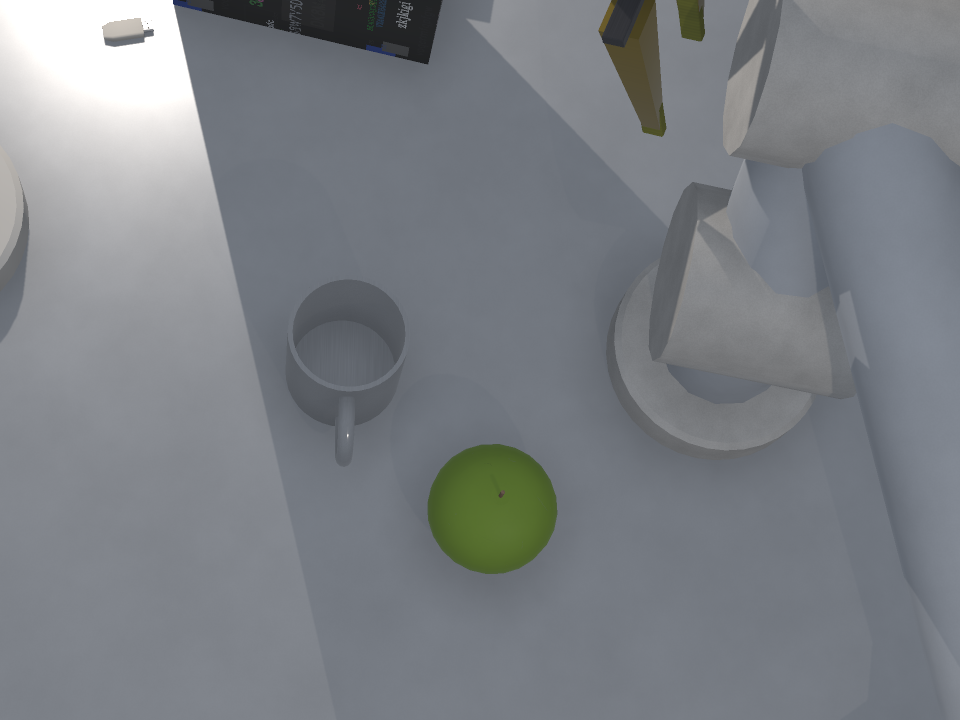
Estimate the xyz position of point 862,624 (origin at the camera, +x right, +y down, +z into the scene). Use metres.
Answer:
(0.250, 0.173, 1.085)

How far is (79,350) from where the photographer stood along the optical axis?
1072 mm

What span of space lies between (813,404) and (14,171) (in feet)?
1.805

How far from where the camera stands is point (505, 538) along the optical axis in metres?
1.001

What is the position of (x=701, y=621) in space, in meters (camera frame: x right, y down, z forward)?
(0.143, 0.169, 1.071)

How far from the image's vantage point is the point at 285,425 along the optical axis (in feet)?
3.525

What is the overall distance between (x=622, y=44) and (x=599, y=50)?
37.8 cm

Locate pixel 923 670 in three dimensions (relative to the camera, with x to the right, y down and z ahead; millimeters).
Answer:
(289, 202, 1081)

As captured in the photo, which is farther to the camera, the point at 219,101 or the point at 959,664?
the point at 219,101

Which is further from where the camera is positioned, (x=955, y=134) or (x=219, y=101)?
(x=219, y=101)

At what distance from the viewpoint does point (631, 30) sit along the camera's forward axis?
2.681ft

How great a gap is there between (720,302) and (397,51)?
13.38 inches

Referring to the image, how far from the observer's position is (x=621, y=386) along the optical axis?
1.088 meters

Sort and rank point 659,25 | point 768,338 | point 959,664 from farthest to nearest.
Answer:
point 659,25 > point 768,338 > point 959,664

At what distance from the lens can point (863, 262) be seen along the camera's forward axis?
2.793 ft

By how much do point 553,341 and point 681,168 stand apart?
161 mm

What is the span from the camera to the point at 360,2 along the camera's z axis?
109.9 cm

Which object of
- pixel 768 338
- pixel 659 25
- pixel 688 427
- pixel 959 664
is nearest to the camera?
pixel 959 664

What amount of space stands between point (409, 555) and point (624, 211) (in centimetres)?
28.4

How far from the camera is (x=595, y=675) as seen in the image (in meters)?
1.053

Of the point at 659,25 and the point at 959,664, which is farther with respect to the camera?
the point at 659,25

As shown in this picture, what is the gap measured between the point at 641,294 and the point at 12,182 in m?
0.413

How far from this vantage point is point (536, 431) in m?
1.095
